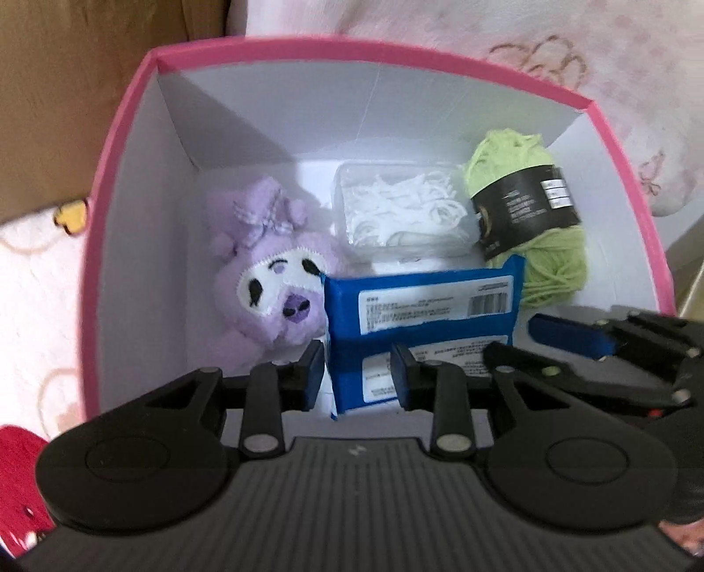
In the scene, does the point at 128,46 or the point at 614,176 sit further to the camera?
the point at 614,176

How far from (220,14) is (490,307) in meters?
0.24

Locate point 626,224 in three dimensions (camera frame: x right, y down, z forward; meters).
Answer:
(0.179, -0.031, 0.160)

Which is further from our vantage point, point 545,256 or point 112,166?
point 545,256

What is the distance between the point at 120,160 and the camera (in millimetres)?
99

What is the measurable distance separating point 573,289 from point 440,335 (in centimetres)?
9.2

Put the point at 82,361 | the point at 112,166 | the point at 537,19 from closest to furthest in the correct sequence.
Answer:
the point at 82,361 → the point at 112,166 → the point at 537,19

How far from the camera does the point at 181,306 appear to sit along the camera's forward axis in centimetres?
17.1

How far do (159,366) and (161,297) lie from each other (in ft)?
0.11

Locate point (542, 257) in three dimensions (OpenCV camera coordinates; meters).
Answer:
(0.108, -0.008, 0.167)

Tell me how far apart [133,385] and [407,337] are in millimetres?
131

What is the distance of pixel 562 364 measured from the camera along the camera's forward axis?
0.12 metres

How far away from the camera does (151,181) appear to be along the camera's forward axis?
0.437 ft

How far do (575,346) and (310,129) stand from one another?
0.20 meters

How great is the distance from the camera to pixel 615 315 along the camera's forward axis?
0.566 feet

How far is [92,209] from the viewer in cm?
8.4

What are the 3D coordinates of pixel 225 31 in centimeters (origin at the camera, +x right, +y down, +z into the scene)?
(-8.4, -15.5, 15.8)

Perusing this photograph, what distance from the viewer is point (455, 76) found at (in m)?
0.15

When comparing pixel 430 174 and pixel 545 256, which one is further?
pixel 430 174

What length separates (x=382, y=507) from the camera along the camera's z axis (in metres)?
0.04

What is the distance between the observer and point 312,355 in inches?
4.79

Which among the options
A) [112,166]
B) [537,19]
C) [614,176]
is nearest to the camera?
[112,166]

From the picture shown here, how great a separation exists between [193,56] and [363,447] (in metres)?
0.17
